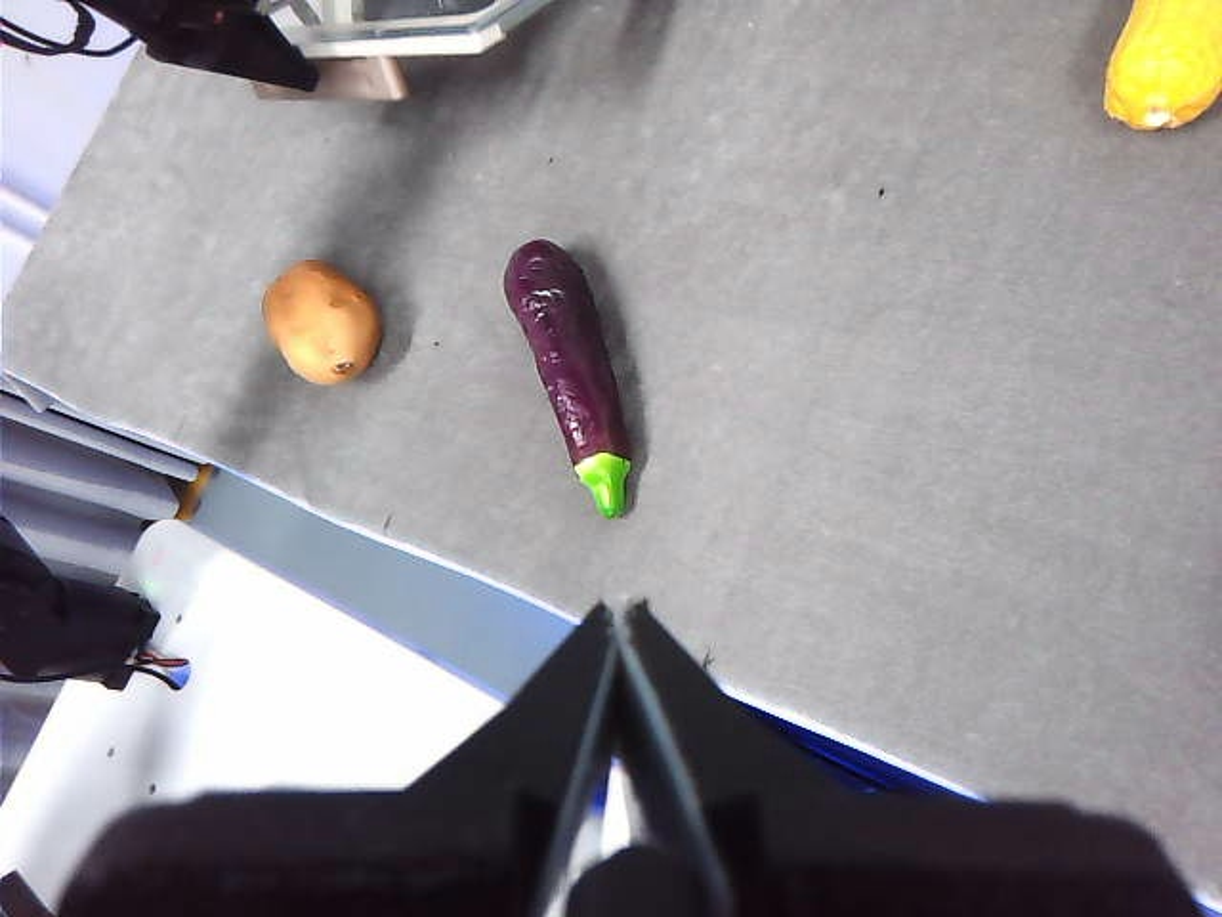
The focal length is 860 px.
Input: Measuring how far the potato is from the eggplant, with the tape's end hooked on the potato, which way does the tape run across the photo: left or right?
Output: right
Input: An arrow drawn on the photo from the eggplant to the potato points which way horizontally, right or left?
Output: left
